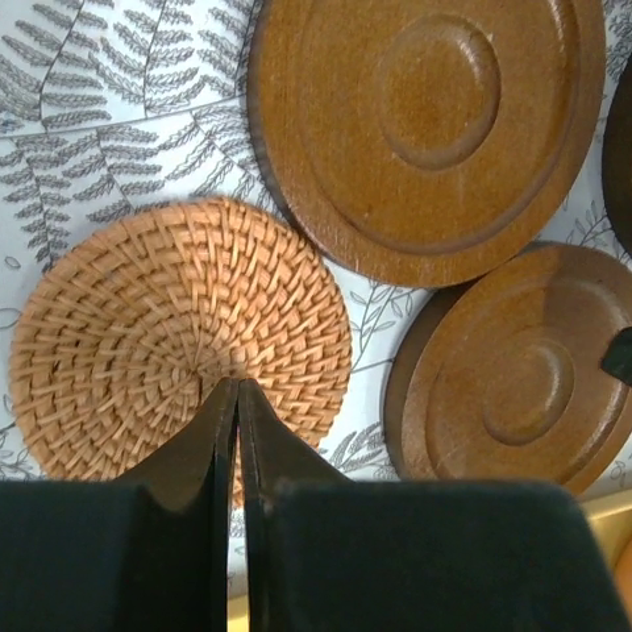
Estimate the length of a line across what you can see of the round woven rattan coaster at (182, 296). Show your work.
Real size ≈ 9.4 cm
Opposite edges: (10, 363), (344, 308)
Size in the image = √((344 - 10)² + (363 - 308)²) = 338 px
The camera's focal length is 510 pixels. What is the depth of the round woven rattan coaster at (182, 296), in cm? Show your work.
Depth = focal length · real size / size in the image = 510 · 9.4 / 338 = 14.2 cm
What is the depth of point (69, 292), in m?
0.130
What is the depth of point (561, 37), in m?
0.148
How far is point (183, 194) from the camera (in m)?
0.138
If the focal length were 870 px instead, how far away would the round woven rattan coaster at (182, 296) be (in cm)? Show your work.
Depth = focal length · real size / size in the image = 870 · 9.4 / 338 = 24.2 cm
